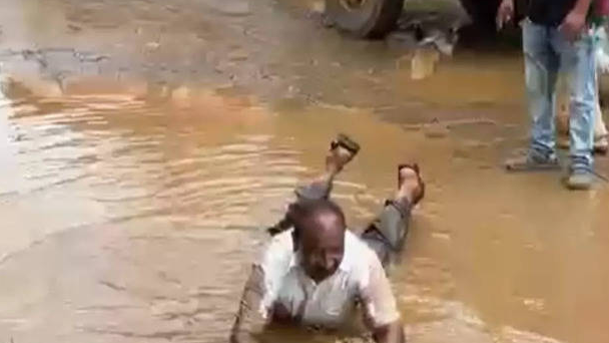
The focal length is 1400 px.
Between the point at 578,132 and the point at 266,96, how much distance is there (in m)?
2.83

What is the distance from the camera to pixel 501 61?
10.8m

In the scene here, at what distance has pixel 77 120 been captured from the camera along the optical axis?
28.0 ft

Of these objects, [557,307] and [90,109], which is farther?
[90,109]

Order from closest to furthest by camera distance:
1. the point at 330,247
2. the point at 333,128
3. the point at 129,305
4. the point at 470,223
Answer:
the point at 330,247 < the point at 129,305 < the point at 470,223 < the point at 333,128

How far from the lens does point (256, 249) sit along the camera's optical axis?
19.7 feet

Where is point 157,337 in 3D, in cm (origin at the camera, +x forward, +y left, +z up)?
(493, 52, -59)

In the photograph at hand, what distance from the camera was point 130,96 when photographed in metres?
9.32

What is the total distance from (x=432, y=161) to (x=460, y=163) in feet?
0.50

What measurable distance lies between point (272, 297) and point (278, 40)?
23.9 feet

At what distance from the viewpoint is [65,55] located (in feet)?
36.0

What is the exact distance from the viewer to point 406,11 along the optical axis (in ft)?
44.5

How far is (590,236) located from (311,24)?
22.4ft

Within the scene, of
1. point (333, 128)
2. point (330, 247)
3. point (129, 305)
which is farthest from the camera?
point (333, 128)

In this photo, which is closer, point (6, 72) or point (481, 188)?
point (481, 188)

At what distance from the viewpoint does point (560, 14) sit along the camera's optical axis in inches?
270

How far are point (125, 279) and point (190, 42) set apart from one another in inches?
247

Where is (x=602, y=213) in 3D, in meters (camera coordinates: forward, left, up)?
(6.57, -1.39, -0.19)

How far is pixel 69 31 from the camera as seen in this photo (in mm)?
12379

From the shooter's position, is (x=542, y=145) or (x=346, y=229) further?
(x=542, y=145)

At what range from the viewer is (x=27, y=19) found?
1319 cm

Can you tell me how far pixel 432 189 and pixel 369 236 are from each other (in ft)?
4.06

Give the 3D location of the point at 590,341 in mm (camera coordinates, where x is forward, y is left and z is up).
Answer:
(4927, -997, -592)
